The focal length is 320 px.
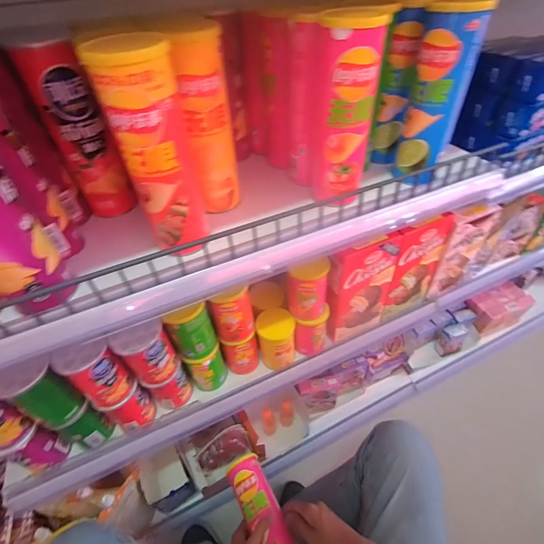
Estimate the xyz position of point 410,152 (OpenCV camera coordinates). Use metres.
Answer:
(0.196, -0.169, 0.446)

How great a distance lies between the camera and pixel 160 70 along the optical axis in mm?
259

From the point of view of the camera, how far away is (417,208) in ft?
1.612

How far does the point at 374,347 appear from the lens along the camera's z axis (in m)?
0.887

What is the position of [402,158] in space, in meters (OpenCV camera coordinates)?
(0.189, -0.165, 0.459)

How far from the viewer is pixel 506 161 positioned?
21.54 inches

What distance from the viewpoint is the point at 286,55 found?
15.60 inches

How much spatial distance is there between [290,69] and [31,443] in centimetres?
65.1

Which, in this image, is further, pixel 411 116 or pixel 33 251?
pixel 411 116

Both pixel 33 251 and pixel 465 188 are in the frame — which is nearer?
pixel 33 251

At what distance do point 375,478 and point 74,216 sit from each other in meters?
0.665

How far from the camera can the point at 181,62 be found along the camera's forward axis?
1.041ft

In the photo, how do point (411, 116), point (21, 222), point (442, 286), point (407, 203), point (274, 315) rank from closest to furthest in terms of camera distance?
point (21, 222)
point (411, 116)
point (407, 203)
point (274, 315)
point (442, 286)

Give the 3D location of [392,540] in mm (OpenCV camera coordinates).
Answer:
(200, 445, 523)

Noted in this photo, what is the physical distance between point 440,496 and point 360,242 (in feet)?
1.440

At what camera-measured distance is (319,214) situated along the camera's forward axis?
40.8cm

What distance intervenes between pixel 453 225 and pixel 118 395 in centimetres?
62.5

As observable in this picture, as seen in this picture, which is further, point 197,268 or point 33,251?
point 197,268

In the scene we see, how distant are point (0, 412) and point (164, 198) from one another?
0.373 meters

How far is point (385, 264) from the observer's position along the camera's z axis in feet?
1.799

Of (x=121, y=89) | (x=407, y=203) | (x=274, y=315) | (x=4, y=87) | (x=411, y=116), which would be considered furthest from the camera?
(x=274, y=315)

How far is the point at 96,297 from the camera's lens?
1.131 feet

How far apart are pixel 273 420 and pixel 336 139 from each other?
0.713 meters
